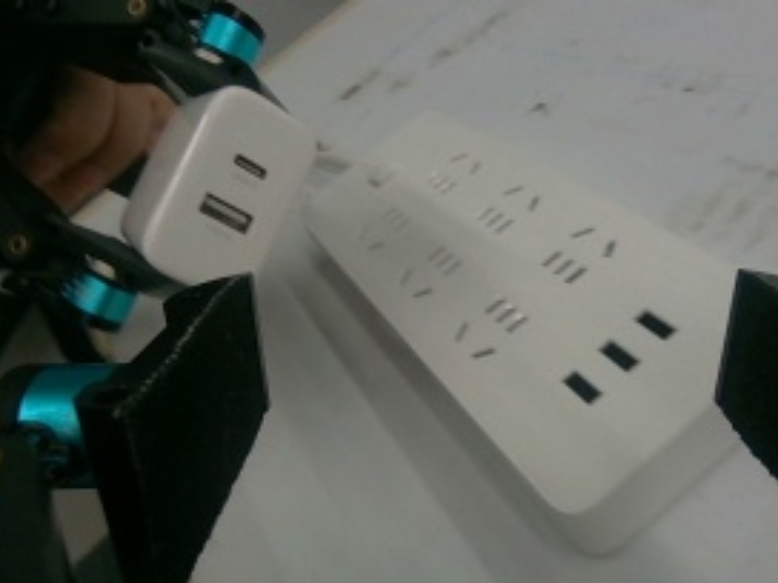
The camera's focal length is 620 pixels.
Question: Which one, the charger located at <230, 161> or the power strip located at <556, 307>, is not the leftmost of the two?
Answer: the power strip

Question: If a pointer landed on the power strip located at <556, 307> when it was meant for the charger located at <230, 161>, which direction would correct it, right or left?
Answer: left

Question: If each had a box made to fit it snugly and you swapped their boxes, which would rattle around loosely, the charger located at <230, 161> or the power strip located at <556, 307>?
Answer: the charger

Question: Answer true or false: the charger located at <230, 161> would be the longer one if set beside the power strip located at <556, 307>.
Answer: false

